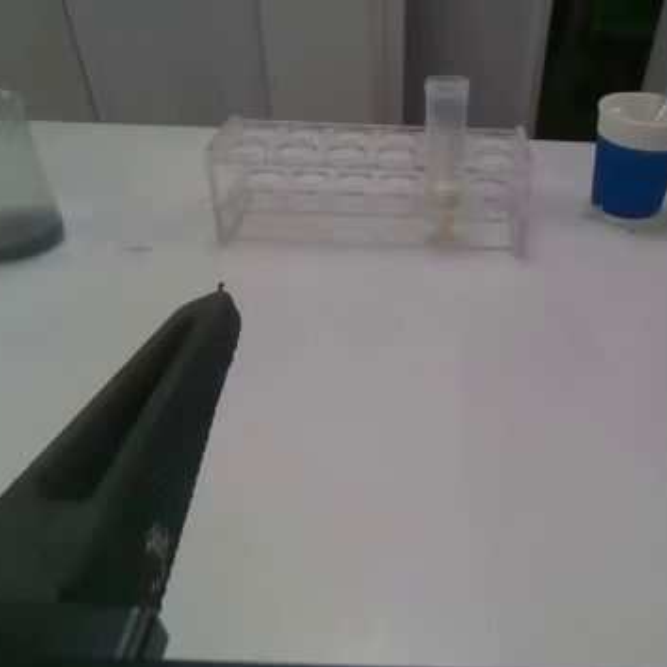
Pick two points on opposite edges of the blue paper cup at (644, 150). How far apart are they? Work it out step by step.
Physical size ≈ 10.2 cm
Endpoints: (639, 217), (650, 93)
Apparent size = √((650 - 639)² + (217 - 93)²) = 124 px
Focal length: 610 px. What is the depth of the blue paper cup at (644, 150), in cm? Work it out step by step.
Distance = focal length × physical size / apparent size = 610 × 10.2 / 124 = 50.2 cm
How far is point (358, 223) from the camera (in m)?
0.476
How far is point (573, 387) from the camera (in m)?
0.363
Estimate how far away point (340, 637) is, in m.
0.247
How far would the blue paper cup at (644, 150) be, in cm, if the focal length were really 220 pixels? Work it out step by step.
Distance = focal length × physical size / apparent size = 220 × 10.2 / 124 = 18.1 cm
